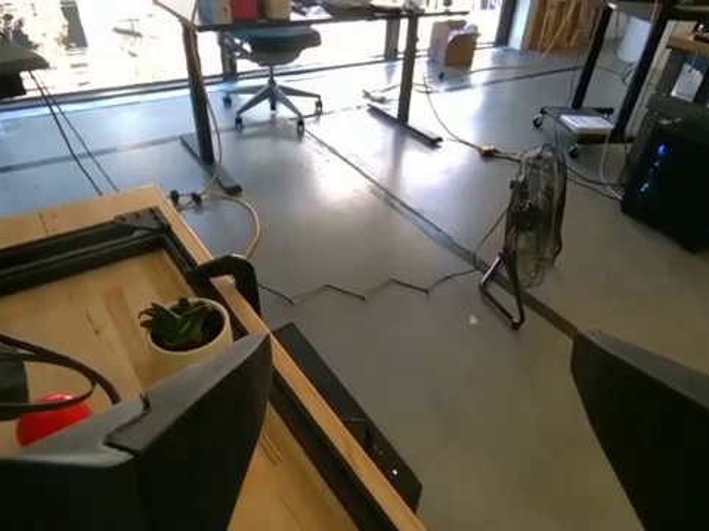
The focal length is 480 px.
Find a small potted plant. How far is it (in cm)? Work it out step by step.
Position in the image: (188, 329)
Edges: (149, 343), (228, 315)
Size in the image = √((228 - 149)² + (343 - 315)²) = 84 px
Real size ≈ 7.4 cm
Distance from the camera = focal length · real size / size in the image = 480 · 7.4 / 84 = 42.3 cm
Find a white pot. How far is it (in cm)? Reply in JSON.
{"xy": [161, 360], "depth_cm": 43.5}
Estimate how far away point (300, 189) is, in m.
2.55
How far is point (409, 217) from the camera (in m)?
2.42
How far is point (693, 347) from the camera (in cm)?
184.0
